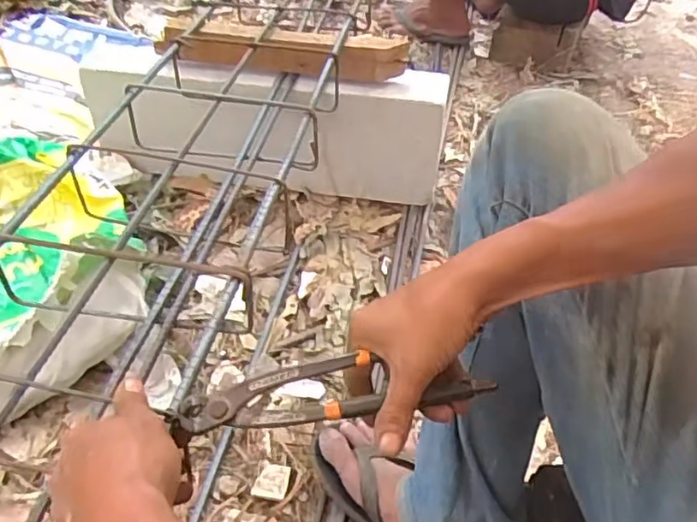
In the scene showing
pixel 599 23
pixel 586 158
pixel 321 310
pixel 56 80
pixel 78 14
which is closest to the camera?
pixel 586 158

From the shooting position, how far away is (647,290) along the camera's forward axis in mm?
428

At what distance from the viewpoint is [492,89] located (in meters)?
1.332

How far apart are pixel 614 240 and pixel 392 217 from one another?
66.5cm

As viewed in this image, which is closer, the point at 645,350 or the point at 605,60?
the point at 645,350

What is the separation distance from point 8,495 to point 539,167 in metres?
0.647

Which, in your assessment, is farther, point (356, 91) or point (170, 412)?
point (356, 91)

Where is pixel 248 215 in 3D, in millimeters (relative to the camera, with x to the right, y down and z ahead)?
(-169, -77, 1025)

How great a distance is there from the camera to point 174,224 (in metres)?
0.989

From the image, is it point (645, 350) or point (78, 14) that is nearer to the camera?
point (645, 350)

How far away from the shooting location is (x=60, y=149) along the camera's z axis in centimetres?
103.4

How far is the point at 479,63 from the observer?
1431 millimetres

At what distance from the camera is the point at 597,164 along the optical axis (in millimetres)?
460

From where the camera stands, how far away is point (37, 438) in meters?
0.713

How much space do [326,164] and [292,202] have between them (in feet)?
0.307

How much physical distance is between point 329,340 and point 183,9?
43.66 inches

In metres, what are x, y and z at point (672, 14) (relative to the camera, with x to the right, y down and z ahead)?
(0.917, -0.697, 1.715)

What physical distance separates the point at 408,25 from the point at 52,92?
0.817 metres

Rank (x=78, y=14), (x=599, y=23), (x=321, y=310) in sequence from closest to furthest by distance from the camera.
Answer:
(x=321, y=310) → (x=78, y=14) → (x=599, y=23)

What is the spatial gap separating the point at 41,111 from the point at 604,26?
135.7cm

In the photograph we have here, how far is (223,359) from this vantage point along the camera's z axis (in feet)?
2.659

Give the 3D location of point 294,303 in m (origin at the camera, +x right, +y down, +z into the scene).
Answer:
(-0.078, 0.062, 0.881)

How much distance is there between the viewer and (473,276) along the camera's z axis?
1.280 feet
